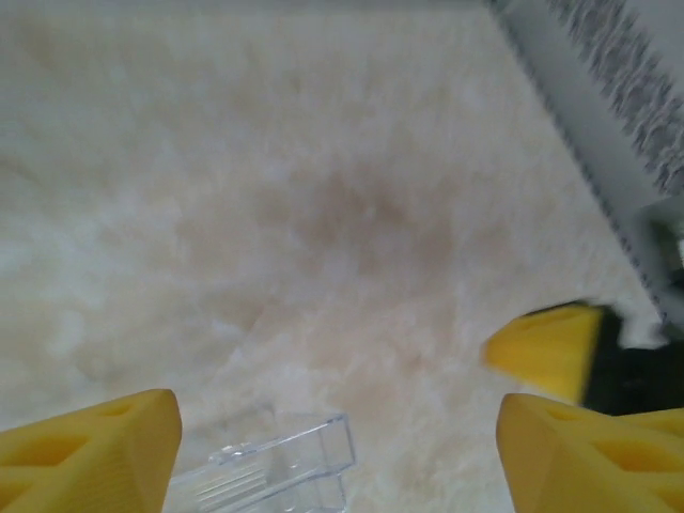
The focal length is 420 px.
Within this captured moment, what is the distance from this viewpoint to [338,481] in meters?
0.282

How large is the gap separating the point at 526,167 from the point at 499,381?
10.37 inches

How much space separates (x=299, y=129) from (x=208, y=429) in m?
0.242

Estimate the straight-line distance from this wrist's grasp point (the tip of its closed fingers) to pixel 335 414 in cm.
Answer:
21.7

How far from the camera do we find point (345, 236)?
1.137 feet

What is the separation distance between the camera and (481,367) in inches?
14.63

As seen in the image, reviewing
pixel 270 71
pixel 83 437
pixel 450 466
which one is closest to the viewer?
pixel 83 437

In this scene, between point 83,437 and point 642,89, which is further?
point 642,89

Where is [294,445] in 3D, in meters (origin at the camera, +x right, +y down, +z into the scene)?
(-0.027, 0.122, 0.277)

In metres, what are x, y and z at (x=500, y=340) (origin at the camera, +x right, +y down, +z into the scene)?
(0.094, 0.046, 0.238)

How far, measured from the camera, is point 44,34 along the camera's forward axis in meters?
0.282

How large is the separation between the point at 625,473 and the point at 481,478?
0.322 m

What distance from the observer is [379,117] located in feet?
1.338

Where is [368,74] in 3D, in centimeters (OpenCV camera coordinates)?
(3.3, -18.6, 41.9)

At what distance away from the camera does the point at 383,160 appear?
1.287 feet

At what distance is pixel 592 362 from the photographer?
8.94 inches

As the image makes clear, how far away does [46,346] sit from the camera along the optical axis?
231 millimetres

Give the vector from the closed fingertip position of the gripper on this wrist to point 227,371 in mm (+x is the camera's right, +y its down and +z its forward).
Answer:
(-70, 38, 178)

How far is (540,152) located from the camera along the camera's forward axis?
52.4 cm

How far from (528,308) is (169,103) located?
1.237 feet

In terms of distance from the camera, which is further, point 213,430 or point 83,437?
point 213,430

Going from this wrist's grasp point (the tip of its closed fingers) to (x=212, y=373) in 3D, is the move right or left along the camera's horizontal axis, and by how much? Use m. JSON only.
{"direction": "left", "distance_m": 0.079}

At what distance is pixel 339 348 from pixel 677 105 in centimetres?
53.3

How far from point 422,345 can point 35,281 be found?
27.5 centimetres

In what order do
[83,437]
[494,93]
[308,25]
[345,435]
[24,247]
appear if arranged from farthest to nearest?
[494,93] → [308,25] → [345,435] → [24,247] → [83,437]

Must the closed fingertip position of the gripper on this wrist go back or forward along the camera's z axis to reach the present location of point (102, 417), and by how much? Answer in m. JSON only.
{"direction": "back", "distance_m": 0.017}

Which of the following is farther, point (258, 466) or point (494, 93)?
point (494, 93)
